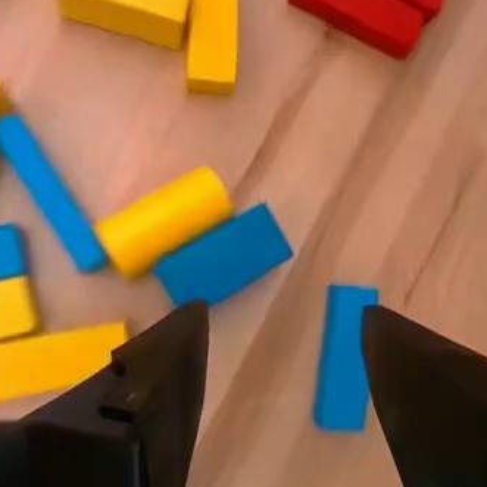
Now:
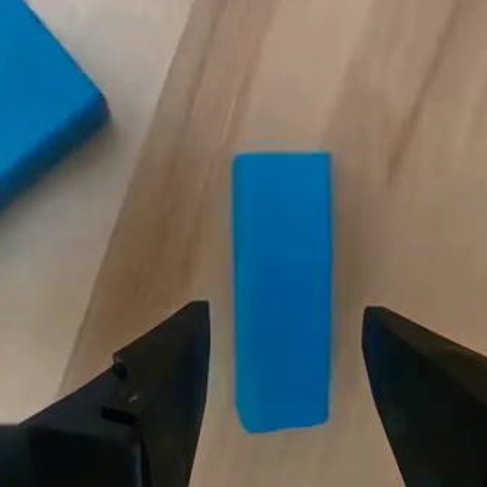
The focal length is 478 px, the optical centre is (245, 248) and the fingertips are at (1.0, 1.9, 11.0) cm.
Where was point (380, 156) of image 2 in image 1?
[400, 295]
